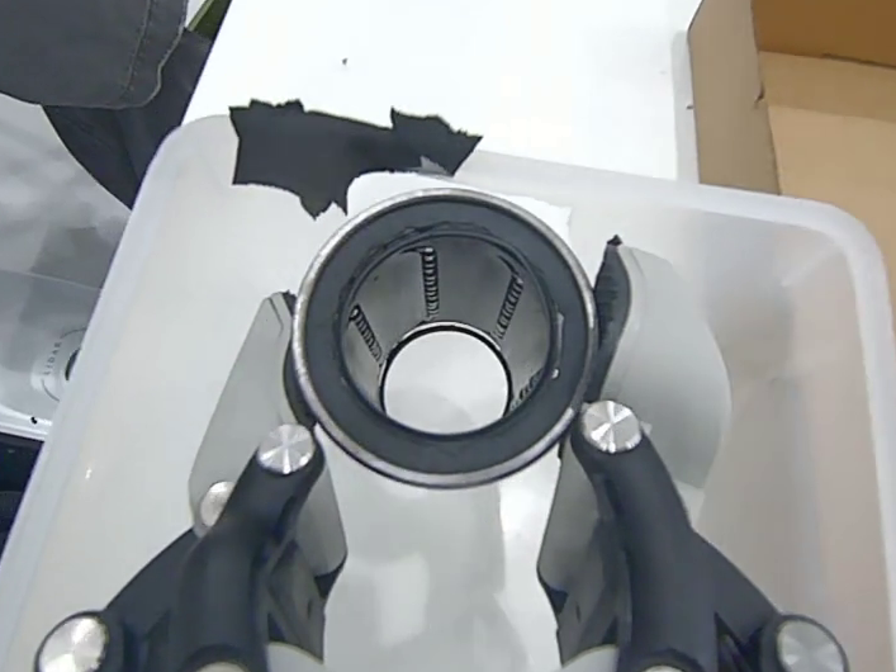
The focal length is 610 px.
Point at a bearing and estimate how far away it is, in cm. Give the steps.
Pixel: (332, 363)
Edges: (372, 471), (515, 205)
Span in pixels = √((515 - 372)² + (471 - 205)²) = 302 px
Physical span ≈ 5.3 cm
Depth = focal length · physical span / span in pixels = 610 · 5.3 / 302 = 10.7 cm
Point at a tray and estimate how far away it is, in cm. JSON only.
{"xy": [868, 410], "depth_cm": 14.4}
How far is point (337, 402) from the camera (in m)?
0.103
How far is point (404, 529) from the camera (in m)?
0.216
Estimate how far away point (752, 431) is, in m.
0.197
